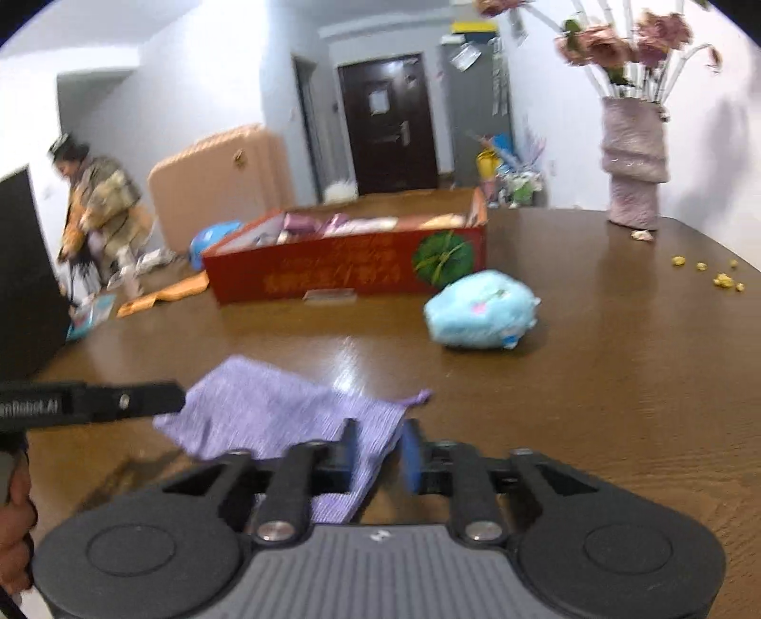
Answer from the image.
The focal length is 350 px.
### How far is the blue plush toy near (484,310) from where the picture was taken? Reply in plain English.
About 235 mm from the camera.

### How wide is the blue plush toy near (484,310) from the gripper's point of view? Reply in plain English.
Somewhere near 82 mm.

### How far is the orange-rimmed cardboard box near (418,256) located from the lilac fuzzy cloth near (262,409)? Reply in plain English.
~197 mm

